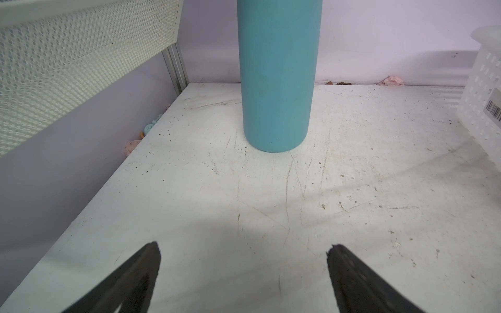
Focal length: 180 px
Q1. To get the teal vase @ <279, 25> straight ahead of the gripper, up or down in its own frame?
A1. up

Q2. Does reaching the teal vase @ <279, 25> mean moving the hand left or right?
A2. right

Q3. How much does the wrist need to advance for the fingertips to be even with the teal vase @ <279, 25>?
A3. 12.7 centimetres

